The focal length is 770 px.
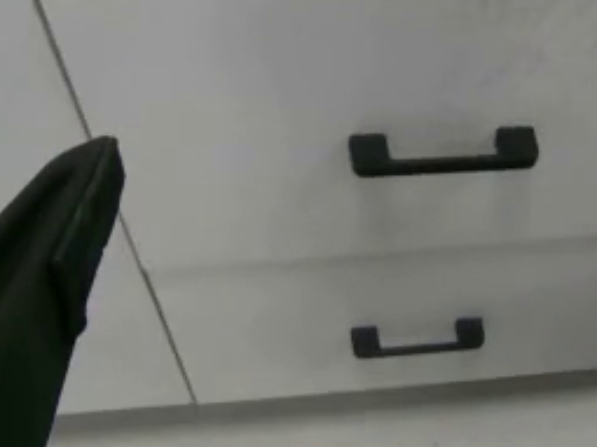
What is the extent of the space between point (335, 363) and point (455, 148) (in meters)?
0.246

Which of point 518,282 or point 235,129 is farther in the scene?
point 518,282

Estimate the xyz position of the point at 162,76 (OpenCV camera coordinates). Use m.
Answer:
(-0.065, -0.072, 0.372)

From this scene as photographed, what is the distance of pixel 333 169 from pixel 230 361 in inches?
8.69

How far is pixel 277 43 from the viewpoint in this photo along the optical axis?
0.361 m

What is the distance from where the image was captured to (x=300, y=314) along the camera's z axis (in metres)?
0.546

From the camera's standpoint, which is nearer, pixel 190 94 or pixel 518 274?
pixel 190 94

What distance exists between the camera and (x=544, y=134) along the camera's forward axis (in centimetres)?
41.7

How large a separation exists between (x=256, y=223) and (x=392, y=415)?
32.0cm

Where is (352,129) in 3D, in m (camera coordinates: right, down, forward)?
(0.030, -0.051, 0.407)

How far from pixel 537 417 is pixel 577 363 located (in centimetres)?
8.1

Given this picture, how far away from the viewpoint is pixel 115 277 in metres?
0.497

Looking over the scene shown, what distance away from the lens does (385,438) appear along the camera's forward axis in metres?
0.696

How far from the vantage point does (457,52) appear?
0.372 metres

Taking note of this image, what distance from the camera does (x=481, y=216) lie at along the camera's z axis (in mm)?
471

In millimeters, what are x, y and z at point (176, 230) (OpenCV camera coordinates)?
(-71, 3, 462)

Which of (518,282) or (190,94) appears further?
(518,282)

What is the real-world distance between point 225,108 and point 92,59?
0.068 metres

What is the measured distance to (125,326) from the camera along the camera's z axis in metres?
0.539

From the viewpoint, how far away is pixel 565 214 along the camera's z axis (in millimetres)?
476

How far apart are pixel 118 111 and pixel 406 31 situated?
148 millimetres
